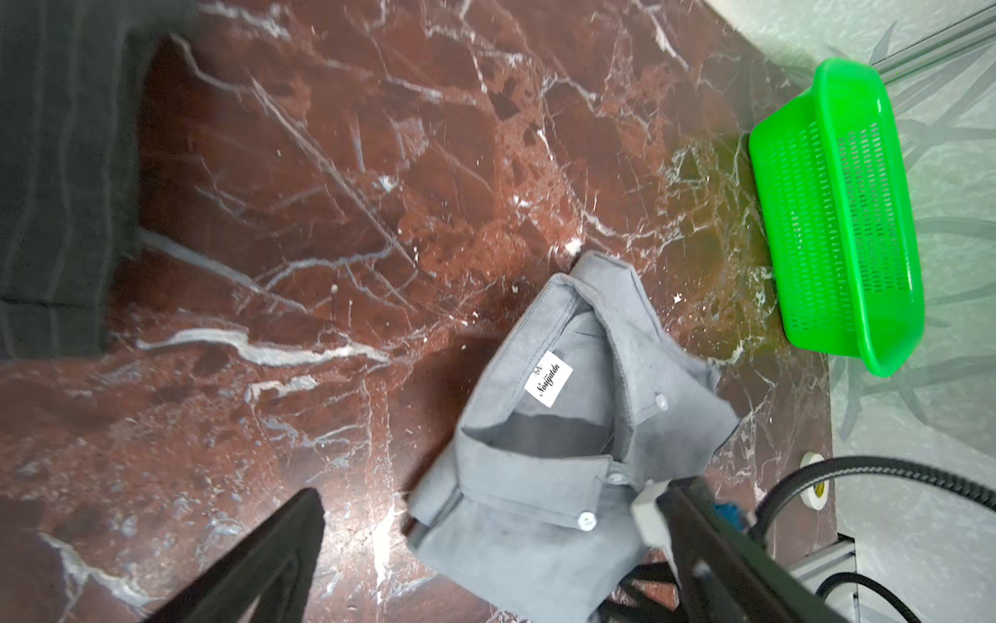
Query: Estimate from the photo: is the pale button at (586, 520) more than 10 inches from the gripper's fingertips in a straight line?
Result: no
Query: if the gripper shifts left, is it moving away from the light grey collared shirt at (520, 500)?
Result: yes
